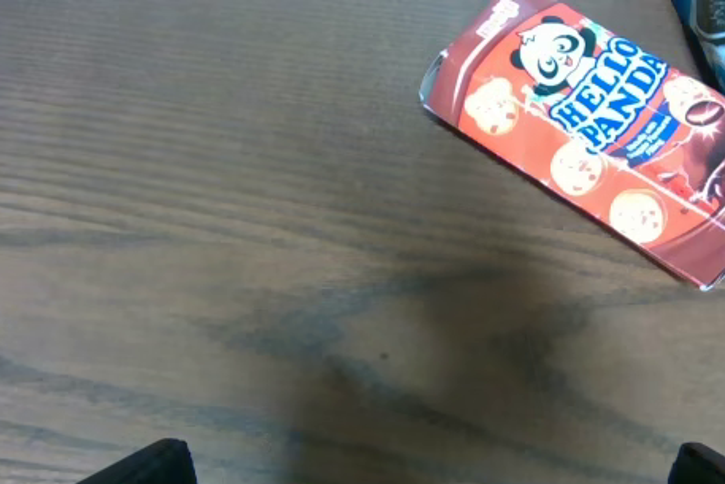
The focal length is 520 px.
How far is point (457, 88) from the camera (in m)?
0.213
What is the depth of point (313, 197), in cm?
22.6
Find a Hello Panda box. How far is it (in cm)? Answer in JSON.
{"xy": [636, 143], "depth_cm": 19.7}
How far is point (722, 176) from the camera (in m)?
0.192
